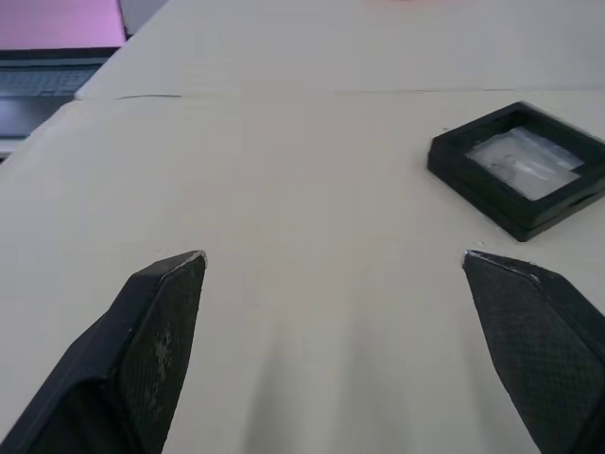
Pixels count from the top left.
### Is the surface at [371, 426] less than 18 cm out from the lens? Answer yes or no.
Yes.

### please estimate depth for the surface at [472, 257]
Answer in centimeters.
About 9.4 cm.

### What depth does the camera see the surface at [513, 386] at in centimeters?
About 7.7 cm.

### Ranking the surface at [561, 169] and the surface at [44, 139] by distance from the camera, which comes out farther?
The surface at [44, 139].

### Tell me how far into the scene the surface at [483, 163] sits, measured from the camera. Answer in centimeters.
About 20.5 cm.

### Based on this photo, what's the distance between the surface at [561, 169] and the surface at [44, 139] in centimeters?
About 35.8 cm.

